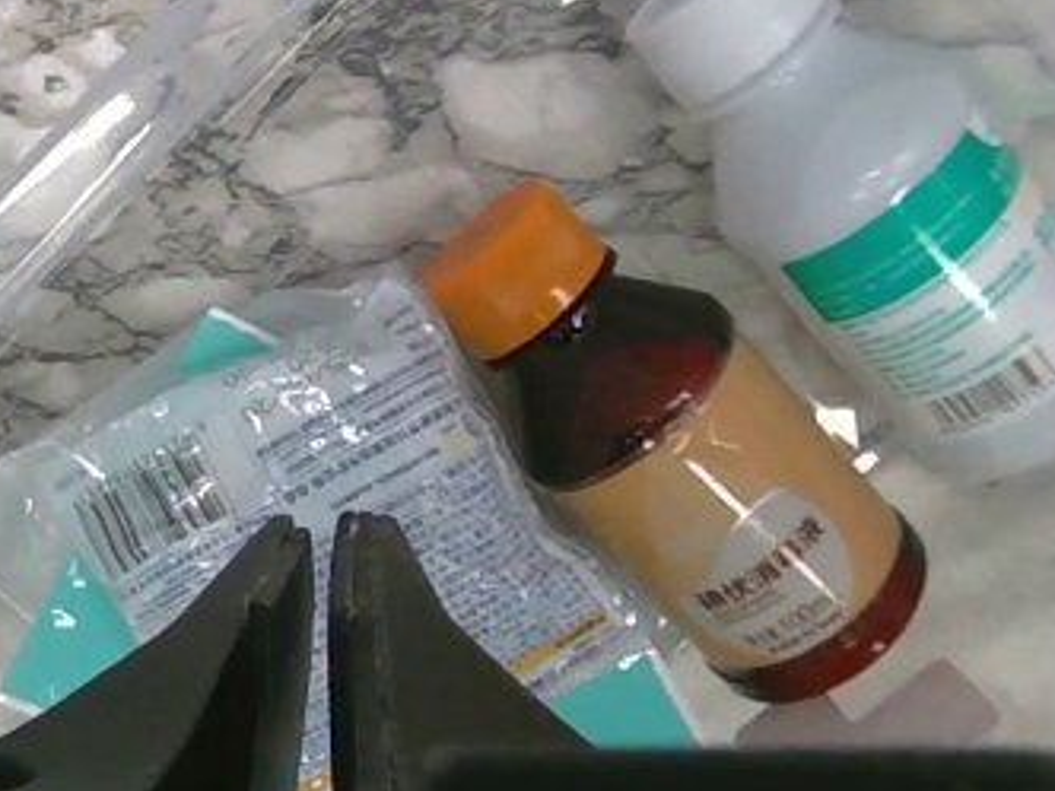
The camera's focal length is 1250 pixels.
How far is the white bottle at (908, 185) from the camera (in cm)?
19.2
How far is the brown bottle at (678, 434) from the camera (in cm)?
20.7
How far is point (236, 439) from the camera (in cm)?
20.5
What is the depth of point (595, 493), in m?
0.207
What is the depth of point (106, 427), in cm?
21.4
